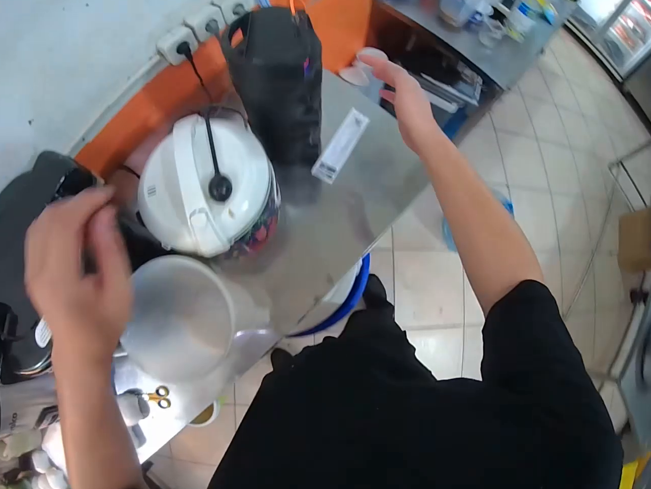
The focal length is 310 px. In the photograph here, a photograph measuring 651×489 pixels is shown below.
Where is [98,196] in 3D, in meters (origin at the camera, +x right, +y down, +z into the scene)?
(-0.158, -0.037, 0.175)

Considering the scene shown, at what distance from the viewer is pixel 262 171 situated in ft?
1.695

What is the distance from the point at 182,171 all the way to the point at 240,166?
0.316 feet

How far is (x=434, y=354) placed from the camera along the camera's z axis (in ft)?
5.000

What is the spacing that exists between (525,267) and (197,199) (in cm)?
47.9

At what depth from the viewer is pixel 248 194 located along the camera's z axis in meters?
0.506

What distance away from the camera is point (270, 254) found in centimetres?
91.1

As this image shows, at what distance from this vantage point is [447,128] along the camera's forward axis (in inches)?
54.28

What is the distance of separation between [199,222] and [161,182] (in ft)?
0.391

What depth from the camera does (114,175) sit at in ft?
2.376

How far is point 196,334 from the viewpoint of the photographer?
54.0cm

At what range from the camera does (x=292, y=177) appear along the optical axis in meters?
0.884

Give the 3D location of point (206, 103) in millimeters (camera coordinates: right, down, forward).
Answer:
(-329, -412, 784)

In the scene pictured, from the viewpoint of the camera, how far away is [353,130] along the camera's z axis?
2.517 feet

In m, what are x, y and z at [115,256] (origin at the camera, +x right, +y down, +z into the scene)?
(-0.150, 0.006, 0.188)
